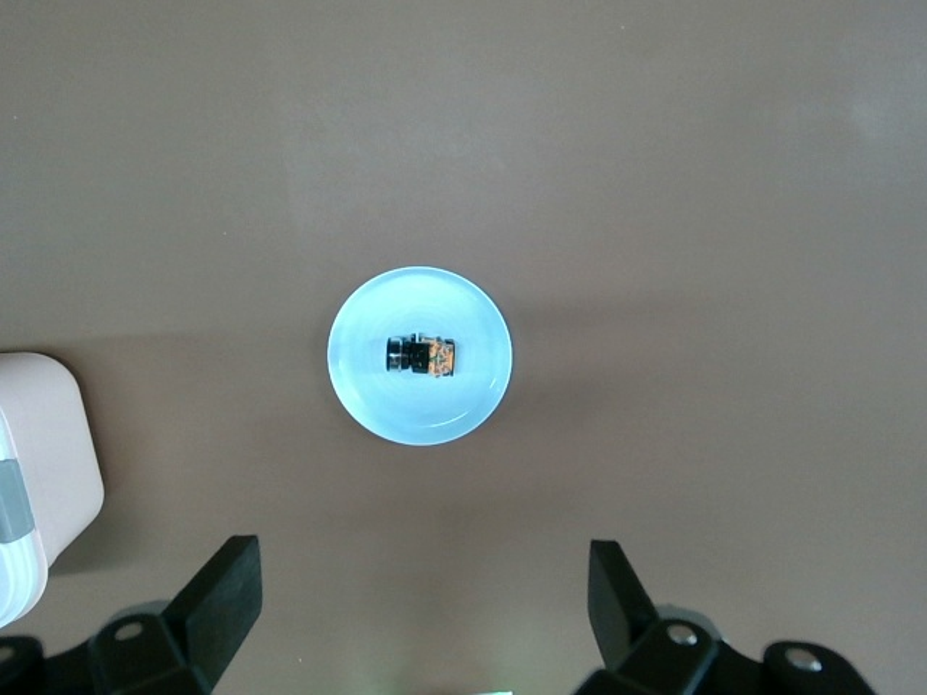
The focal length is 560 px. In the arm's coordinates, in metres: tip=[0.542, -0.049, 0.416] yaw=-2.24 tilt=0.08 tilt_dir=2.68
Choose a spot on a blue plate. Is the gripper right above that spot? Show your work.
Blue plate: pixel (403, 406)
Where the gripper would land: (445, 330)
Gap right in the image ≈ -0.046 m
Gap up in the image ≈ -0.079 m
Image right, in the arm's axes = (cos(yaw), sin(yaw)) = (cos(-2.24), sin(-2.24)) = (-0.620, -0.784)
Image up, in the arm's axes = (-sin(yaw), cos(yaw)) = (0.784, -0.620)
Move = gap right × image right + gap up × image up = -0.046 × (-0.620, -0.784) + (-0.079) × (0.784, -0.620) = (-0.033, 0.085) m
Target = tip + move = (0.542, -0.049) + (-0.033, 0.085) = (0.509, 0.036) m
Distance to move = √((-0.033)² + 0.085²) = 0.091 m
Lined up (within 0.02 m)? 0.091 ≥ 0.02, so no
